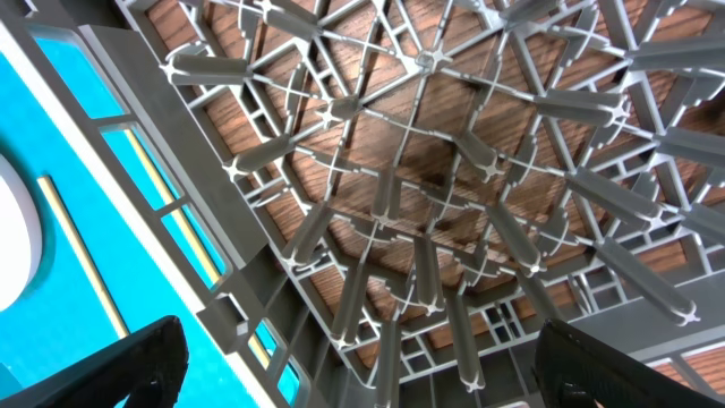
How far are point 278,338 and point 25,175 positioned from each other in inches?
9.65

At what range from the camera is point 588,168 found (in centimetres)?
23.0

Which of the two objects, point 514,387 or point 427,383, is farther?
point 427,383

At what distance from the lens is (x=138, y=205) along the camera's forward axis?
0.18 metres

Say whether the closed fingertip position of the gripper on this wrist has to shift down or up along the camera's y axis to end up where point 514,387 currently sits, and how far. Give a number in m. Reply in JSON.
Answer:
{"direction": "down", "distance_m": 0.087}

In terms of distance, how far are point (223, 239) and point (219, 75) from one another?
9.6 cm

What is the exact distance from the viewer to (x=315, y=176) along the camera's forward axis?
26.5cm

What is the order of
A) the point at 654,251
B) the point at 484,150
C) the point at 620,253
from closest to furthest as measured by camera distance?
the point at 484,150 → the point at 620,253 → the point at 654,251

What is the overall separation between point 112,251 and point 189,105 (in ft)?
0.50

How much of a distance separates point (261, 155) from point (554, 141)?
0.18 metres

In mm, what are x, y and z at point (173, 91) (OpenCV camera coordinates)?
(-122, -73, 240)

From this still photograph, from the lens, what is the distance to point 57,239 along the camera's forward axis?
30.6 centimetres

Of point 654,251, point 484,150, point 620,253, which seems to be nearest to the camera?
point 484,150

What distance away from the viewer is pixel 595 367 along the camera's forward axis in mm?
72

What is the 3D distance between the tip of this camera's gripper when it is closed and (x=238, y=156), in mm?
121

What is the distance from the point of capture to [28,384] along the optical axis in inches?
14.59

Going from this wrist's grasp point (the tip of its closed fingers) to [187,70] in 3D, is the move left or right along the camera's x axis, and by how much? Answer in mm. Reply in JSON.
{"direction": "left", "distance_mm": 77}

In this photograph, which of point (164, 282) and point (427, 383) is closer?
point (427, 383)

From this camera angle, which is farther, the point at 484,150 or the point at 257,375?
the point at 257,375

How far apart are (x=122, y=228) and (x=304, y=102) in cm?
18.5

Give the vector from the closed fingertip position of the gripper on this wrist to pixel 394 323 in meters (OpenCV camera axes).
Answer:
(0.027, 0.056, 0.182)

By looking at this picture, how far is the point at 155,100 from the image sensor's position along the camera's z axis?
22.1cm

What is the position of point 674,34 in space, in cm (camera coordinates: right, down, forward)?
(18.2, -9.7, 21.1)

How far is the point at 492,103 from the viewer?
23.6 centimetres

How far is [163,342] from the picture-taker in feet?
0.28

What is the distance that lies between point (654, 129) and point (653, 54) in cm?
4.7

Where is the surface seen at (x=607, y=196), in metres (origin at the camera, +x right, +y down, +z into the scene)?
(0.127, -0.003, 0.186)
